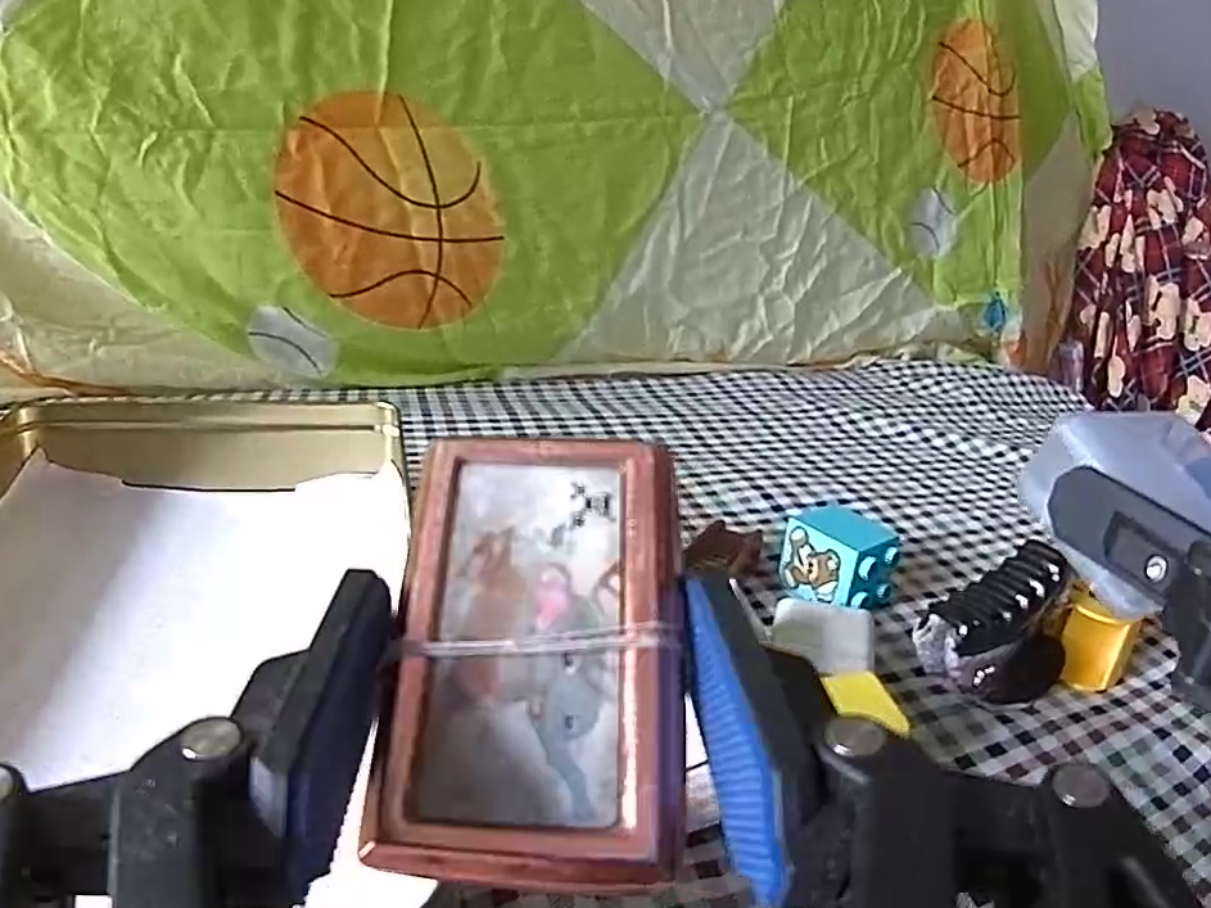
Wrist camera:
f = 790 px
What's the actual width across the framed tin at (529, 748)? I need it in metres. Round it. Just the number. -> 0.04
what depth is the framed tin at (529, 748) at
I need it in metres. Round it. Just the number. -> 0.10
